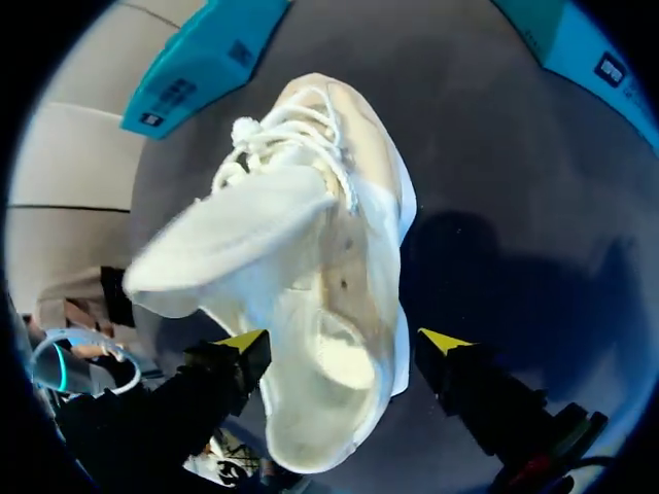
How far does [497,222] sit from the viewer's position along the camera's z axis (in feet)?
0.456

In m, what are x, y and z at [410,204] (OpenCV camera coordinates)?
(0.049, -0.036, 0.151)

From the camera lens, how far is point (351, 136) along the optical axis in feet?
0.370

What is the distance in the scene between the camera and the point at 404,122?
0.162 m

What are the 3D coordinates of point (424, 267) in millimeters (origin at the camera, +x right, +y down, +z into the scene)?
(64, 11, 162)

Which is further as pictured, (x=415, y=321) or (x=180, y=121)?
(x=180, y=121)

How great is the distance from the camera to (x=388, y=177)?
0.388 feet

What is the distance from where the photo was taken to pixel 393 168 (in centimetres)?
12.6

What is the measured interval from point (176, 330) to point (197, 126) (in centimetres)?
39.3

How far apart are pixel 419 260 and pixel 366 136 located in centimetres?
10.1

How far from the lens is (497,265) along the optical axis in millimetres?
140

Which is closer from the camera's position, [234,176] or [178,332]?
[234,176]

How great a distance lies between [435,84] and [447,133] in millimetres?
60

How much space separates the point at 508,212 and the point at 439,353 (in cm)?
13.0

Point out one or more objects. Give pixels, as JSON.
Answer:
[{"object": "shoe", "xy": [330, 238]}]

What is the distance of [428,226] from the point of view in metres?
0.160

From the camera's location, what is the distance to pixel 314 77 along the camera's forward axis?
0.414ft

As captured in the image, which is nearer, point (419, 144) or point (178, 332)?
point (419, 144)
